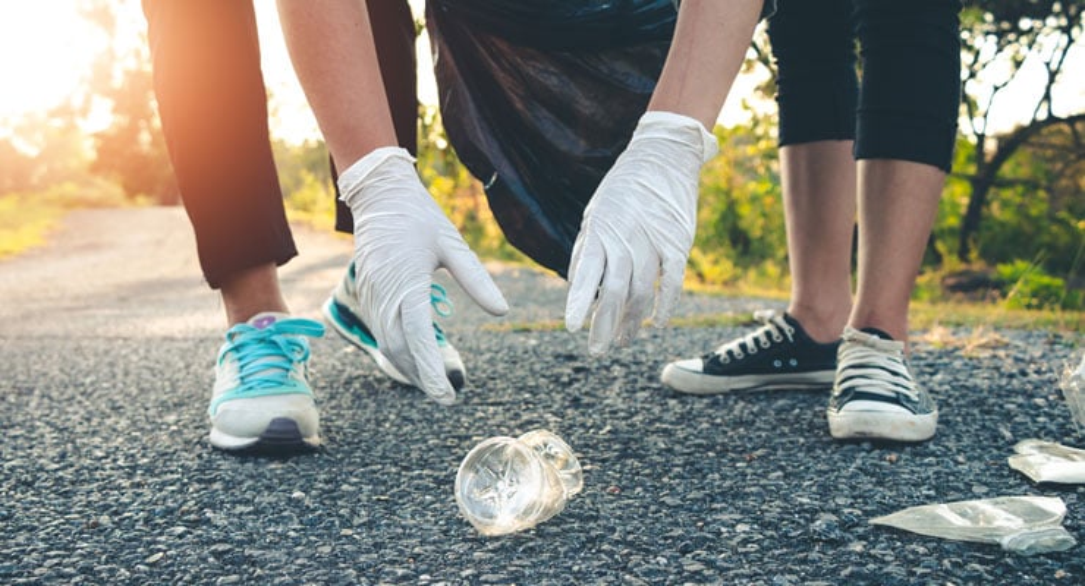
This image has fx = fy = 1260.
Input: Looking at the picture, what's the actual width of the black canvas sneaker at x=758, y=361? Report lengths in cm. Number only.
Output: 8.2
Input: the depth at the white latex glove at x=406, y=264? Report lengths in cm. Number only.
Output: 107.1
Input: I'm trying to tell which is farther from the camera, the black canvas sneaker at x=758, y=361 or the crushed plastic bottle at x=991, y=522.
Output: black canvas sneaker
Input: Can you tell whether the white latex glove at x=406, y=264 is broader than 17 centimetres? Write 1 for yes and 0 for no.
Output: 0
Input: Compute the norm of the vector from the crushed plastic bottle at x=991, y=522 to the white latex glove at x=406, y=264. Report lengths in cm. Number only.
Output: 51.2
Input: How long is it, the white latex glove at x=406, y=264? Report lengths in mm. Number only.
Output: 223
